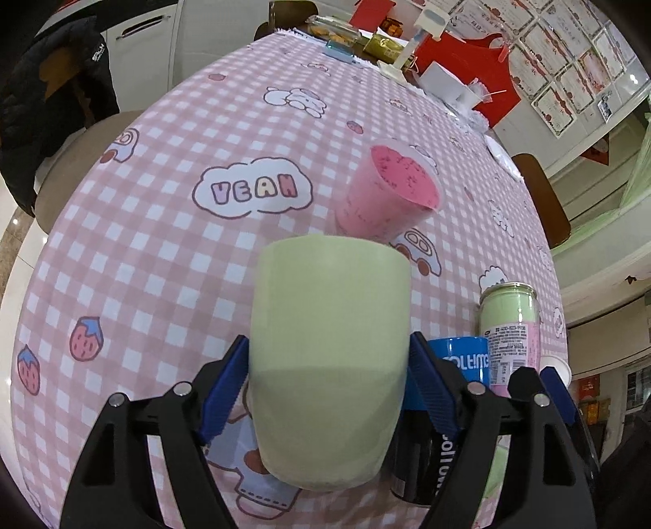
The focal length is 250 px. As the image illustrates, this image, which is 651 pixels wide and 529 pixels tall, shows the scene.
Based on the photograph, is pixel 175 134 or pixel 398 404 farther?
pixel 175 134

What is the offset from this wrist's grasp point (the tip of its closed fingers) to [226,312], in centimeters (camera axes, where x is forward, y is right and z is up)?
(1.1, -6.1, 1.1)

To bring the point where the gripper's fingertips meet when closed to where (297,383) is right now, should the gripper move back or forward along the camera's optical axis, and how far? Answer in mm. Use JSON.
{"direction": "back", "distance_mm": 47}

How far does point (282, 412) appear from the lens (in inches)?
3.33

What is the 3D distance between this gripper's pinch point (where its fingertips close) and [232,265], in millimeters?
77

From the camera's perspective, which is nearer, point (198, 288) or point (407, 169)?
point (198, 288)

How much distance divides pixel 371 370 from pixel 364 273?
0.117 ft

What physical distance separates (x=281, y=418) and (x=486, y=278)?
11.40 inches

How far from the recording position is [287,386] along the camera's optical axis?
0.08 metres

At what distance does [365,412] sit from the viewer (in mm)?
85

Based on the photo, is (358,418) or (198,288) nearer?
(358,418)

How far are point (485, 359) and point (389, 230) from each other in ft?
0.36

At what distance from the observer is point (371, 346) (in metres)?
0.09

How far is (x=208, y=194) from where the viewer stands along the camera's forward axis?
164 millimetres

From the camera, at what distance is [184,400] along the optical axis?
6.3 cm

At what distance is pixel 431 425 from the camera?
0.377 ft

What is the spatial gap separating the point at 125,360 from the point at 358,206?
0.18 meters

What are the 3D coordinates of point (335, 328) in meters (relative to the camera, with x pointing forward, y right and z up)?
(0.084, 0.003, -0.019)

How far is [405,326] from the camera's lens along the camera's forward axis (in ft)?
0.33

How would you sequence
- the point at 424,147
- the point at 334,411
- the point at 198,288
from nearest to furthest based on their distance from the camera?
the point at 334,411 → the point at 198,288 → the point at 424,147

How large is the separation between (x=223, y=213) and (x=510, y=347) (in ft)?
0.82

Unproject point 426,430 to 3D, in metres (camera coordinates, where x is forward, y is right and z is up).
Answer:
(0.115, 0.057, -0.091)

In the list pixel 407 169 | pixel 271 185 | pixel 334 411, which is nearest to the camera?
pixel 334 411

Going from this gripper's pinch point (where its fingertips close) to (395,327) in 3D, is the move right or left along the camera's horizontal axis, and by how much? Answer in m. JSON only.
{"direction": "right", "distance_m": 0.026}

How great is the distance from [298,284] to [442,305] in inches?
6.93

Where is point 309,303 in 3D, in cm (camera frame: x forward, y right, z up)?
(8.6, -0.6, -1.1)

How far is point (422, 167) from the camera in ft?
0.57
